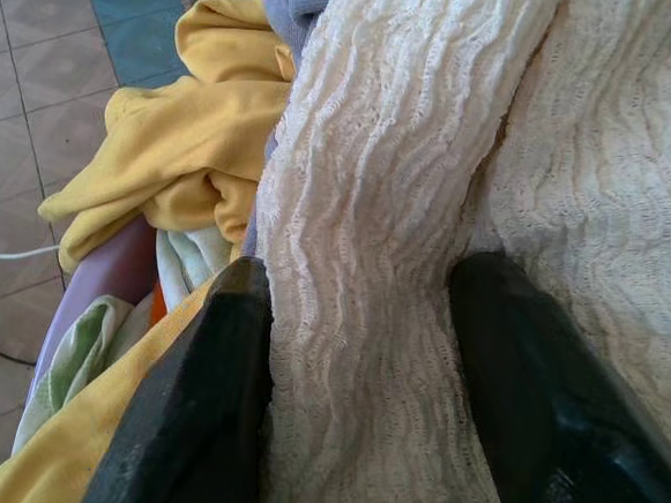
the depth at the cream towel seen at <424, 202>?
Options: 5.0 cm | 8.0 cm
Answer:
8.0 cm
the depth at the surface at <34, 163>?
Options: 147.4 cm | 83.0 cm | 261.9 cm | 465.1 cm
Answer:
83.0 cm
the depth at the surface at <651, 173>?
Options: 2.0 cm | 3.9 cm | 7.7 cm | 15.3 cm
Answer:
7.7 cm
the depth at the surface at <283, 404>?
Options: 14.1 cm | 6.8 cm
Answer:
6.8 cm
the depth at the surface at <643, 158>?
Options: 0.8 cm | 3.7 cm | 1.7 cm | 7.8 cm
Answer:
7.8 cm
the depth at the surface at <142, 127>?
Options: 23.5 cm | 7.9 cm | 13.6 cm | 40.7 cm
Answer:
13.6 cm
